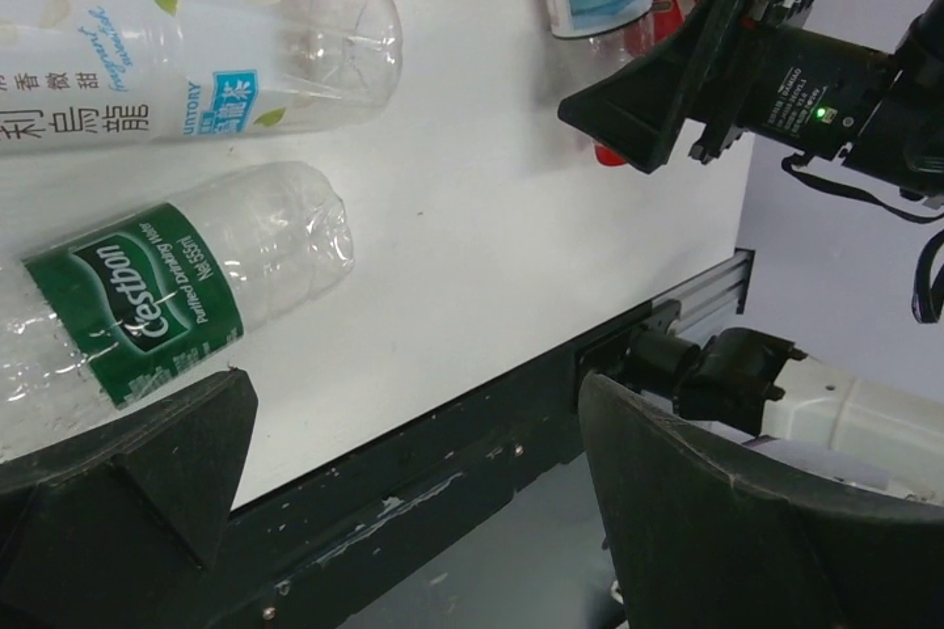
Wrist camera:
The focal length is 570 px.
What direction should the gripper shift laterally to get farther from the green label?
right
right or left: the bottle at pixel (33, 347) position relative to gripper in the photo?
left
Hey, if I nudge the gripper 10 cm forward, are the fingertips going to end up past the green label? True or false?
true
